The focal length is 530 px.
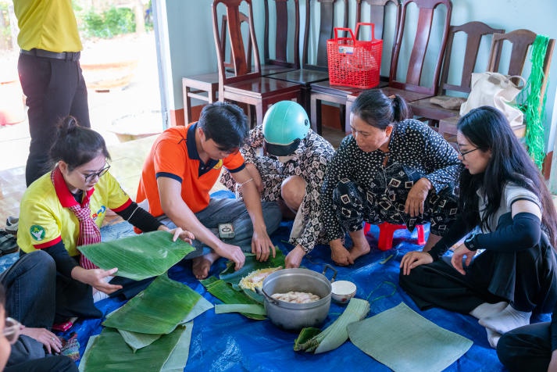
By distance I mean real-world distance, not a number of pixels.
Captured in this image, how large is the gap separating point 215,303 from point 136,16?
420 centimetres

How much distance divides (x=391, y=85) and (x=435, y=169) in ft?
4.85

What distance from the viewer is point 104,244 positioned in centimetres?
175

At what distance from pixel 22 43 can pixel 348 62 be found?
1.89 metres

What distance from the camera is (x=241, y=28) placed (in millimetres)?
4480

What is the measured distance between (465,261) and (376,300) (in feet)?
1.19

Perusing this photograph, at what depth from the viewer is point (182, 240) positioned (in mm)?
1953

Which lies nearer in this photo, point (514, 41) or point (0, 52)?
point (514, 41)

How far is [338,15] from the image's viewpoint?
3.93 m

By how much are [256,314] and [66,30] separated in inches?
70.2

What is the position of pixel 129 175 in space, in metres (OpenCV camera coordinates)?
(-0.99, -0.07, 3.50)

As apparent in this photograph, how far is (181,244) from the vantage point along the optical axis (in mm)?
1915

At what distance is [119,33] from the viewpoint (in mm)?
5723

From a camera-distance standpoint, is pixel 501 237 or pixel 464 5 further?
pixel 464 5

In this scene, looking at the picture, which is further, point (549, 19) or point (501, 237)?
point (549, 19)

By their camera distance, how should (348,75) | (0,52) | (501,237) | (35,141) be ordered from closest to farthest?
(501,237)
(35,141)
(348,75)
(0,52)

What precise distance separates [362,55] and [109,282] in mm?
2130

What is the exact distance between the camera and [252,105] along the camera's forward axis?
14.0 feet

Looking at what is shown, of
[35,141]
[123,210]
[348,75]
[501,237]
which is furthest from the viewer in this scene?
[348,75]

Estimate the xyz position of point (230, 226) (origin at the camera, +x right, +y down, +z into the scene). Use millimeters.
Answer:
(-215, 181, 2385)

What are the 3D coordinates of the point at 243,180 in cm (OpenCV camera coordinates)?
(-16, -2, 238)

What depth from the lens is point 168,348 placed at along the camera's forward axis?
177 centimetres

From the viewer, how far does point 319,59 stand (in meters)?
4.09
